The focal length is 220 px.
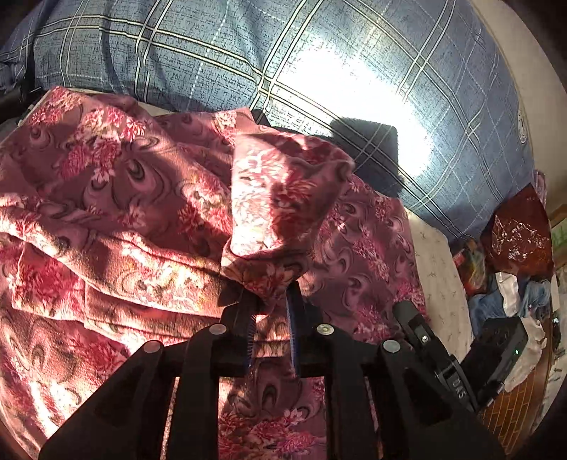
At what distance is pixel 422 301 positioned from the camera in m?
0.21

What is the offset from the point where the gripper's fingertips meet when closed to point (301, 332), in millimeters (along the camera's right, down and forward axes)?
(10, 4, -52)

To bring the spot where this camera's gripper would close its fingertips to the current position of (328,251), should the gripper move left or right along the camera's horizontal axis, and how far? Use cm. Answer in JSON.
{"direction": "right", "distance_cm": 4.6}

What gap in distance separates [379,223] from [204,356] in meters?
0.24

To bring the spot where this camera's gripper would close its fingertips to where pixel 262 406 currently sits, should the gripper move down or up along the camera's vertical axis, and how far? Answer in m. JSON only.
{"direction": "down", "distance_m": 0.076}

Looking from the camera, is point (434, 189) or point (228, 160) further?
point (434, 189)

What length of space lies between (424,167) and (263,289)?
348mm

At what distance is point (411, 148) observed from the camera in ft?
0.90

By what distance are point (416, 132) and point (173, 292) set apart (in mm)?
361

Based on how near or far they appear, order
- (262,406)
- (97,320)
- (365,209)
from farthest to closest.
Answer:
(365,209) → (262,406) → (97,320)

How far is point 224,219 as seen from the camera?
14.8 cm

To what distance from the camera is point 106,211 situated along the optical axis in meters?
0.11

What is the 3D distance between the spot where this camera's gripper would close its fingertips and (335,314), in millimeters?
59

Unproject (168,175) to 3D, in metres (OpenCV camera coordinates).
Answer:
(-0.076, -0.041, 0.140)

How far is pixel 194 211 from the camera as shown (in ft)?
0.46

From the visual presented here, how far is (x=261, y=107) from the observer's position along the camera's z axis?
239mm

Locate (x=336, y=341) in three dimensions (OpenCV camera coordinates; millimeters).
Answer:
(22, 39, 69)

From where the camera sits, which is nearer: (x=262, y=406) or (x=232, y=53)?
(x=262, y=406)

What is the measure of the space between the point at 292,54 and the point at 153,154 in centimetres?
19.5

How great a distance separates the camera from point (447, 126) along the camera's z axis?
0.786ft

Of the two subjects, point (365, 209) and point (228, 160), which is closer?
point (228, 160)

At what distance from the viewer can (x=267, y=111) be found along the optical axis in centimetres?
24.3

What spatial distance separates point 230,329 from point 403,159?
0.34 m

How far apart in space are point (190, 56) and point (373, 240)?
0.30 metres

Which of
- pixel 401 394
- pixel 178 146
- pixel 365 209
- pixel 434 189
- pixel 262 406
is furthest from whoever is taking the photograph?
pixel 434 189

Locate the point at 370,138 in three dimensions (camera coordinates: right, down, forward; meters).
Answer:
(0.137, -0.135, 0.272)

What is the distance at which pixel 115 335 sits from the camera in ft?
0.28
